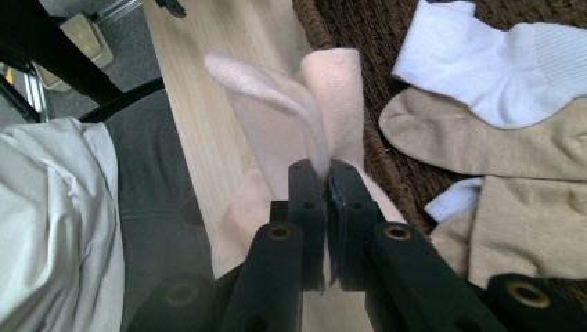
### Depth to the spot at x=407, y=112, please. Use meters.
Around 0.248 m.

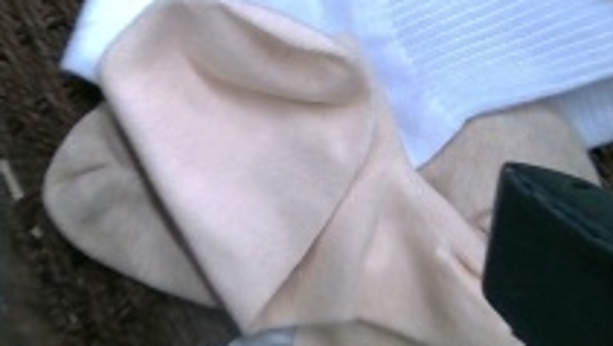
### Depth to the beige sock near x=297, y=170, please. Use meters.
Around 0.179 m.

